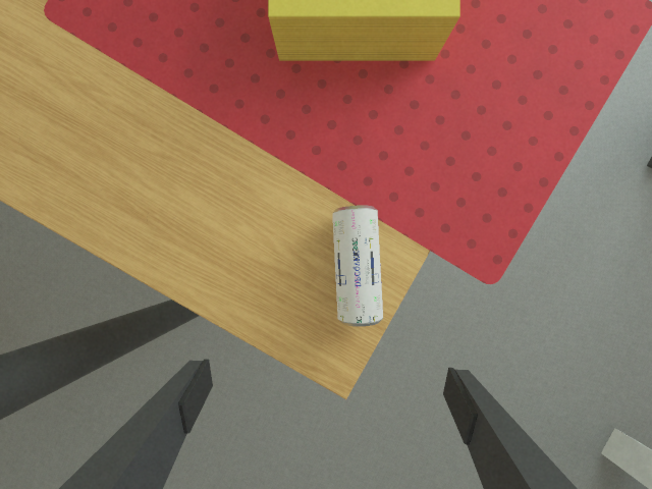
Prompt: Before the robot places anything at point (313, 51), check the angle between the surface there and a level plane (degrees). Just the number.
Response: 90

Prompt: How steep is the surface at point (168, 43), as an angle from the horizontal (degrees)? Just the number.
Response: 0

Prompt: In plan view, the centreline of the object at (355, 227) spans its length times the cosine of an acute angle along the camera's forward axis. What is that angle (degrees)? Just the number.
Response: 0

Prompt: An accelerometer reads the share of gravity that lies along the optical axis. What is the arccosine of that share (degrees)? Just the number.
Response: 1

